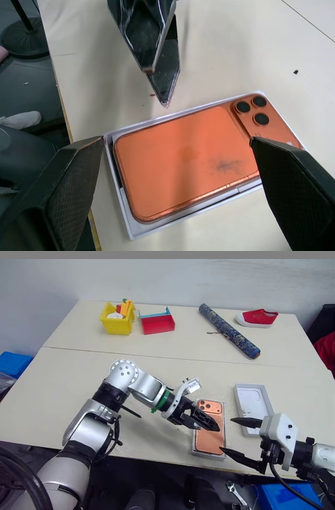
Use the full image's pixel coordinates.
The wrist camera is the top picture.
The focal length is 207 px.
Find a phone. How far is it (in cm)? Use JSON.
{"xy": [188, 157], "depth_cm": 19.1}
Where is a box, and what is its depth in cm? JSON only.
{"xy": [129, 227], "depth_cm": 16.5}
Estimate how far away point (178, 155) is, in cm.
19.2
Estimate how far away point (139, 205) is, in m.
0.17
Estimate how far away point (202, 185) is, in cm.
17.7
